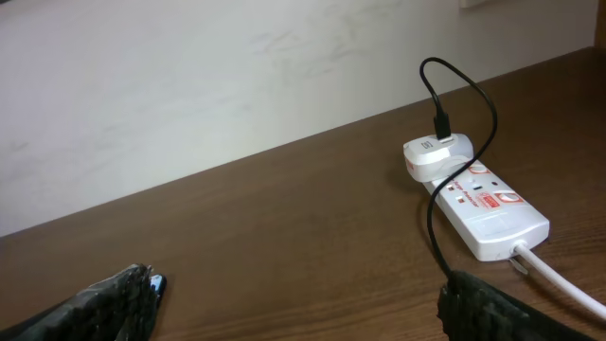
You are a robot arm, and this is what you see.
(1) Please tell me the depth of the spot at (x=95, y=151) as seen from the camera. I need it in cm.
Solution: 62 cm
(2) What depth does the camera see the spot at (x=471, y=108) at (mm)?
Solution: 513 mm
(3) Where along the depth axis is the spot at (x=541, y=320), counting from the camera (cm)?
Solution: 6 cm
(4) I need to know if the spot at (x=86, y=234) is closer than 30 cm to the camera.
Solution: nope
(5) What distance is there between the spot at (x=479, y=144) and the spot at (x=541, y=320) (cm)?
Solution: 42 cm
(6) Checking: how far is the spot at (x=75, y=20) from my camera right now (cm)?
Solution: 51 cm
